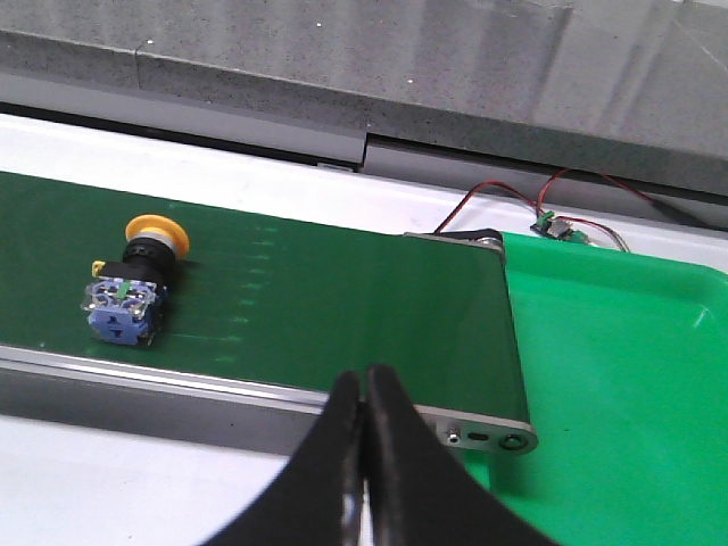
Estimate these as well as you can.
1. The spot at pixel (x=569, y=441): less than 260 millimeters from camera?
No.
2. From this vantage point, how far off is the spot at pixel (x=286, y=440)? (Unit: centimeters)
34 centimeters or so.
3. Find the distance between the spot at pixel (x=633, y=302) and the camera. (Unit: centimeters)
50 centimeters, roughly.
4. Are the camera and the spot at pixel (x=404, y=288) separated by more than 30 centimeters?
Yes.
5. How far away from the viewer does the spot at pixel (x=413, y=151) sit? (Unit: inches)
About 23 inches.
